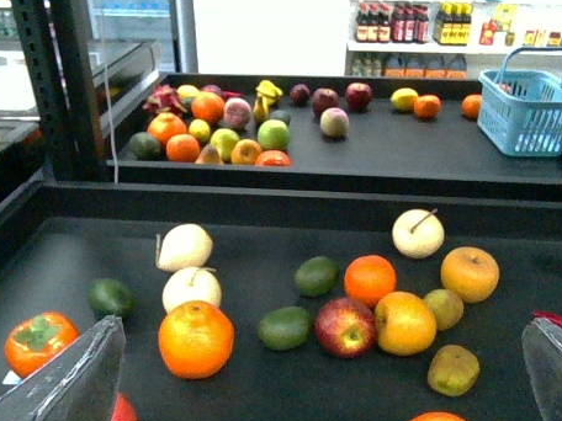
Query: Depth check: which is nearer the camera, the point at (x=164, y=398) or the point at (x=134, y=282)?
Result: The point at (x=164, y=398).
Query: distance from camera to the point at (x=301, y=348)?
Result: About 69.1 centimetres from the camera.
Query: What's the range from the camera to the point at (x=130, y=416)?
Result: I'd say 53.6 centimetres.
Query: At what distance from the camera does the point at (x=44, y=220) appear?
Result: 98.8 centimetres or so.
